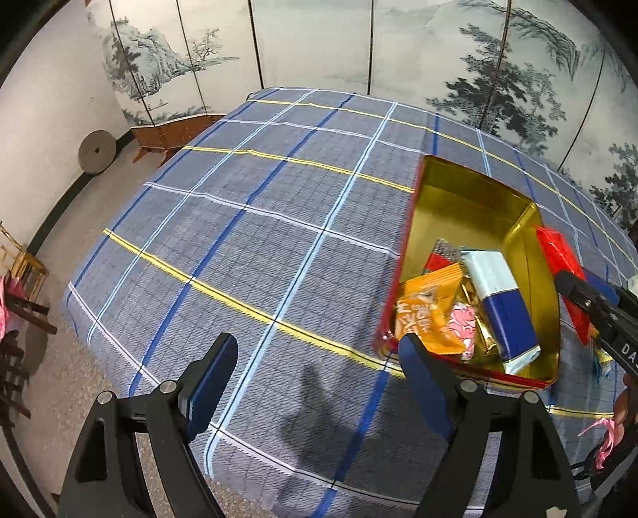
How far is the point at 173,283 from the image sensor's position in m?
0.230

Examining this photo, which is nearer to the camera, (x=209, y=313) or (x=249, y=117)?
(x=209, y=313)

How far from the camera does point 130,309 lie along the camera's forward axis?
214 mm

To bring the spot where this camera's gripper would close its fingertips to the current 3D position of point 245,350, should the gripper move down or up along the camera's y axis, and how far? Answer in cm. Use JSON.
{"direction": "down", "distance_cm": 3.3}

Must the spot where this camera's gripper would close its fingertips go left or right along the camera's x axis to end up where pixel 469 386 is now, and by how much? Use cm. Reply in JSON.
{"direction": "right", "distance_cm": 5.4}

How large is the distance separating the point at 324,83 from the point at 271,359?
1.103m

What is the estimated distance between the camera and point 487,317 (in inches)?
6.89

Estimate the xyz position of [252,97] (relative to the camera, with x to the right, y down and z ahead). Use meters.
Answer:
(-0.164, -0.434, 0.488)

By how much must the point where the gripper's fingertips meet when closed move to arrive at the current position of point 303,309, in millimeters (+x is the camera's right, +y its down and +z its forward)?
(-13, -2, 83)

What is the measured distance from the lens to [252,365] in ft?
0.617

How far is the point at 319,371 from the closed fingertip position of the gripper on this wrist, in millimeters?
71

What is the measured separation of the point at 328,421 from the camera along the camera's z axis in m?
0.163

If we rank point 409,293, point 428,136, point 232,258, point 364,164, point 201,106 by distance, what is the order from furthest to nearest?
point 201,106 > point 428,136 > point 364,164 > point 232,258 > point 409,293

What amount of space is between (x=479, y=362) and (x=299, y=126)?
43.5 centimetres

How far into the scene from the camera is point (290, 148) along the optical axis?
34.3cm

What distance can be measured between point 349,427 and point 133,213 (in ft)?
1.298

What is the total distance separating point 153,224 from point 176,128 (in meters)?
1.539

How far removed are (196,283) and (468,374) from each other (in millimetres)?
256

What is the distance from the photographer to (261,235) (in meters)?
0.254

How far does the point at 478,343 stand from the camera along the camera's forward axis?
0.184 meters

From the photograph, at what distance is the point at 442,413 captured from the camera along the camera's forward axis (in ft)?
0.207

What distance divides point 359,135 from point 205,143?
27.7 cm

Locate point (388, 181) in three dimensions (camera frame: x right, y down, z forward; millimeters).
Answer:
(93, -118, 298)

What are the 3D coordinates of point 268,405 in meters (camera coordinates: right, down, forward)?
(-0.039, 0.106, 0.171)

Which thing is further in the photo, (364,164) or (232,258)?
(364,164)

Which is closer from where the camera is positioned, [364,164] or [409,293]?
[409,293]

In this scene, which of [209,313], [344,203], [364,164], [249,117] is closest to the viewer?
[209,313]
